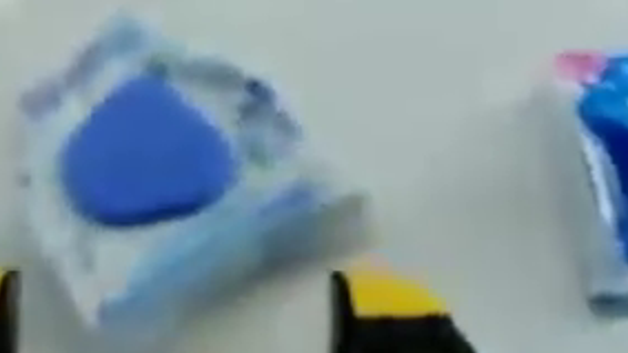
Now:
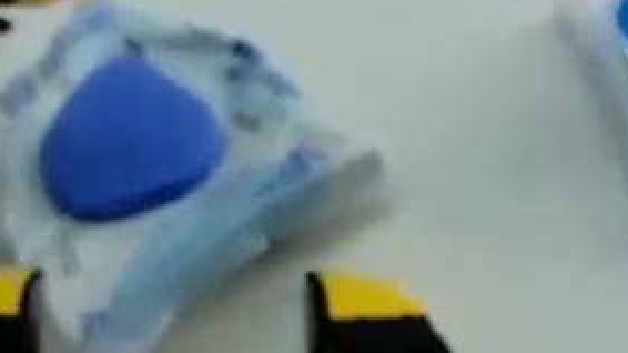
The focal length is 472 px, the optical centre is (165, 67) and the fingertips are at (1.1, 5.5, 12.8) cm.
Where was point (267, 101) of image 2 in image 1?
[275, 137]
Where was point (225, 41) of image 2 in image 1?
[243, 78]
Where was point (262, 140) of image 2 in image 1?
[268, 172]
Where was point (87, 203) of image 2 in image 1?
[105, 209]
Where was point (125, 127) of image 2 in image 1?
[144, 145]
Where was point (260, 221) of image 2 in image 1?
[260, 243]
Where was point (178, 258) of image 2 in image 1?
[185, 267]
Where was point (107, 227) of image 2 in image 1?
[123, 233]
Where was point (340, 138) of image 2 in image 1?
[337, 178]
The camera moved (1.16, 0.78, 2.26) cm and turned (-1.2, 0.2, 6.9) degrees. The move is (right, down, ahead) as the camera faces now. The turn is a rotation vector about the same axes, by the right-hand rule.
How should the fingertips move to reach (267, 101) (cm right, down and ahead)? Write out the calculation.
Same point in image 1: (275, 137)
Lens distortion: too large to triangulate
Depth ≈ 17.2 cm
Right of the camera = (x - centre x) · depth / focal length = (267 - 165) · 17.2 / 472 = 3.7 cm
Down from the camera = (y - centre y) · depth / focal length = (101 - 67) · 17.2 / 472 = 1.2 cm
From the fingertips = (right, down, depth) - fingertips = (3.7, 1.2, 17.2) - (1.1, 5.5, 12.8) = (2.6, -4.3, 4.4) cm
Would closing now pinch that exact spot? no
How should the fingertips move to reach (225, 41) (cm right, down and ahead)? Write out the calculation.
Same point in image 1: (243, 78)
Lens distortion: small
Corrected for the turn = (243, 78) rotated by (1.2, -0.2, -6.9) degrees = (241, 59)
Disparity in y = 59 - 41 = 18 px
Pixels from centre = 59 - 67 = -8 px
Depth = (focal length · move down - pixels from centre · move ahead) / disparity = (472 · 0.78 - (-8) · 2.26) / 18 = (368.16 - (-18.08)) / 18 = 386.24 / 18 = 21.5 cm
Right of the camera = (x - centre x) · depth / focal length = (225 - 165) · 21.5 / 472 = 2.7 cm
Down from the camera = (y - centre y) · depth / focal length = (41 - 67) · 21.5 / 472 = -1.2 cm
From the fingertips = (right, down, depth) - fingertips = (2.7, -1.2, 21.5) - (1.1, 5.5, 12.8) = (1.6, -6.7, 8.7) cm
Would closing now pinch that exact spot? no
